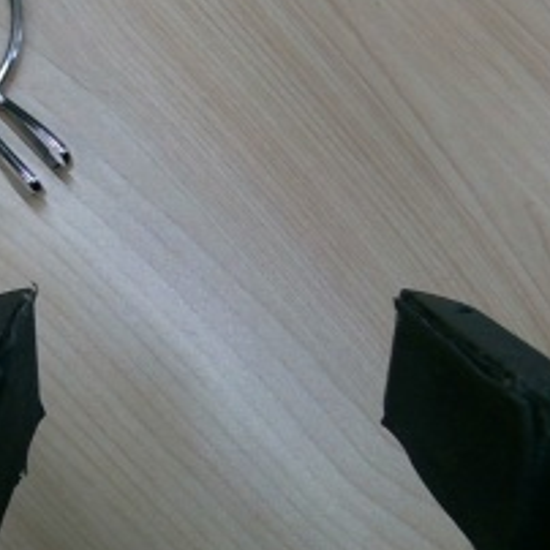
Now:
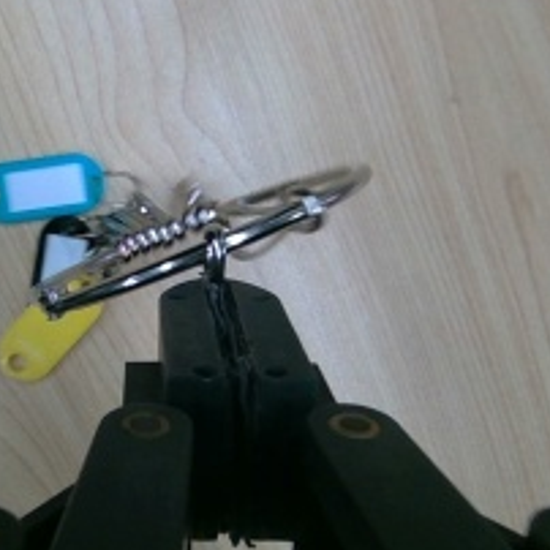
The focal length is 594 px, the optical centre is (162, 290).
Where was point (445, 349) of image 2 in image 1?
[316, 159]
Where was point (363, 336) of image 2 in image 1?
[224, 171]
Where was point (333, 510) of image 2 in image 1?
on the gripper
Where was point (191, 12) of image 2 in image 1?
out of view
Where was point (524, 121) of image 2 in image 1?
out of view
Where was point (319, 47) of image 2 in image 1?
out of view
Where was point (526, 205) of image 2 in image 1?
out of view
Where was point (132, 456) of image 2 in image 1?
on the gripper
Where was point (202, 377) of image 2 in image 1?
on the gripper
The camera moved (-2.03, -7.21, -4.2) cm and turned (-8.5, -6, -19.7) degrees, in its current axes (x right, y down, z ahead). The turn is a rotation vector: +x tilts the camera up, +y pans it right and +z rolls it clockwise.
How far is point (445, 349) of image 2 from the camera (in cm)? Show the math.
Match in image 1: (316, 159)
Lens distortion: small
With the camera's turn undone = (316, 159) rotated by (8.5, 6, 19.7) degrees = (445, 134)
Parallax in y = 134 - 349 = -215 px
Pixels from centre = 134 - 290 = -156 px
Depth = (focal length * move down - pixels from centre * move ahead) / parallax = (594 * (-7.21) - (-156) * (-4.2)) / (-215) = (-4282.74 - 655.2) / (-215) = -4937.94 / (-215) = 23.0 cm
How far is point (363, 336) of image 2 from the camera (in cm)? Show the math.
Match in image 1: (224, 171)
Lens distortion: small
With the camera's turn undone = (224, 171) rotated by (8.5, 6, 19.7) degrees = (345, 115)
Parallax in y = 115 - 336 = -221 px
Pixels from centre = 115 - 290 = -175 px
Depth = (focal length * move down - pixels from centre * move ahead) / parallax = (594 * (-7.21) - (-175) * (-4.2)) / (-221) = (-4282.74 - 735) / (-221) = -5017.74 / (-221) = 22.7 cm
